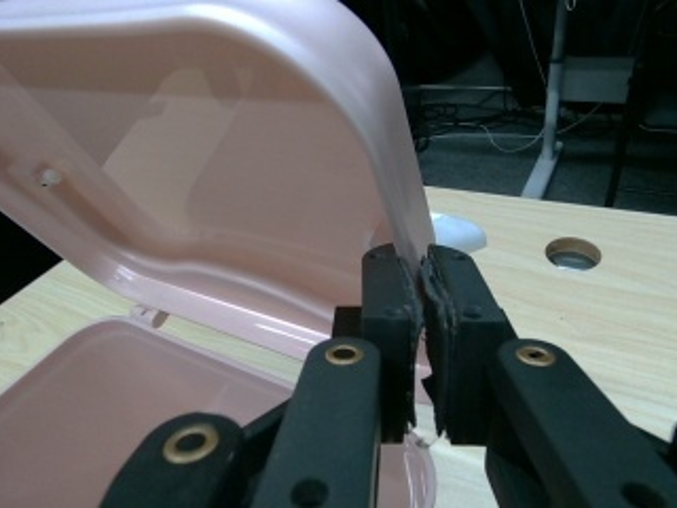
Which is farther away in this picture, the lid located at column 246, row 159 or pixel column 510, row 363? lid located at column 246, row 159
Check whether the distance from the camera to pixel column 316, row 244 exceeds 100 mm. yes
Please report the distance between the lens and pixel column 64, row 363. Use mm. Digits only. 261
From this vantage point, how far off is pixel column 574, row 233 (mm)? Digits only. 440
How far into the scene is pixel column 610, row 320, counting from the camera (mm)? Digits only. 351
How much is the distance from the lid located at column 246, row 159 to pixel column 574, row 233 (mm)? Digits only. 377
